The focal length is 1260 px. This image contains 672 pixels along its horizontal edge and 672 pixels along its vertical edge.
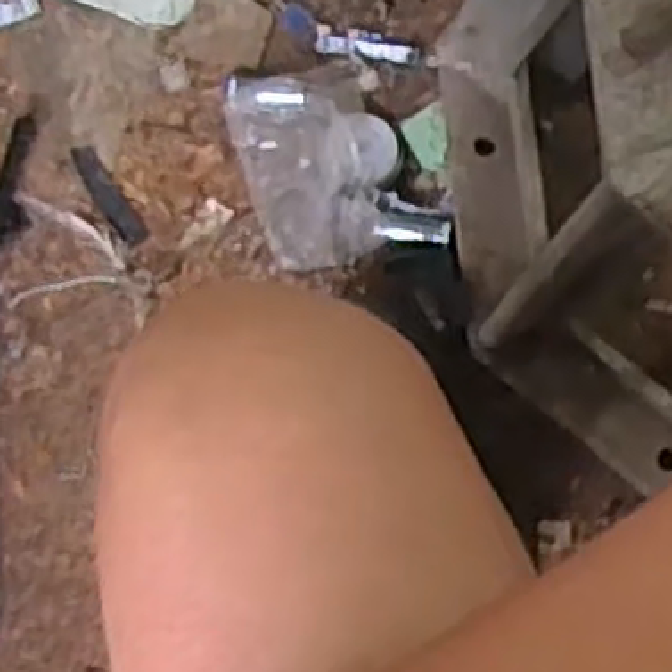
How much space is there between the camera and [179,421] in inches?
13.55

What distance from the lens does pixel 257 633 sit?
1.086 feet

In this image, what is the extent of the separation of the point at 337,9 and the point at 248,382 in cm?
57.3

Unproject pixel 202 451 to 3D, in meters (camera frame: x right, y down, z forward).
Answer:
(-0.034, 0.030, 0.335)

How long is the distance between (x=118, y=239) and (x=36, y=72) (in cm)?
13.1

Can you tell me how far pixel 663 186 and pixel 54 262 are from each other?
490 mm

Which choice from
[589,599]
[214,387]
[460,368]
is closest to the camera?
[589,599]

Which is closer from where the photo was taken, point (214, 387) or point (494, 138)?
point (214, 387)

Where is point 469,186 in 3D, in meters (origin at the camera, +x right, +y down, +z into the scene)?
(0.088, -0.099, 0.822)

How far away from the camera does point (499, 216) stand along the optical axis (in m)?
0.82

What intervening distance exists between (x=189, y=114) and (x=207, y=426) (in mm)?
556

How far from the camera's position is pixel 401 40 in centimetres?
85.9

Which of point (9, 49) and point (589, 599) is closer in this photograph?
point (589, 599)

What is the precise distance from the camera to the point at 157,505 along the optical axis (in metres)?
0.34

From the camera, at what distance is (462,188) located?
0.82 meters

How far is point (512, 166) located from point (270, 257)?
6.77 inches

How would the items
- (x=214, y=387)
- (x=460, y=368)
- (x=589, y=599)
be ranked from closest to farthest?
1. (x=589, y=599)
2. (x=214, y=387)
3. (x=460, y=368)

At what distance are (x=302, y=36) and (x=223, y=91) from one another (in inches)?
2.60

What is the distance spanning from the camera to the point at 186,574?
336mm

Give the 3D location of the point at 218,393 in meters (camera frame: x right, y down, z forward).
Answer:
(-0.031, 0.015, 0.345)

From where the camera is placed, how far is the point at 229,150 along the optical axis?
0.86 m

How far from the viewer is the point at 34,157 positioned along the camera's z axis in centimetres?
85.6
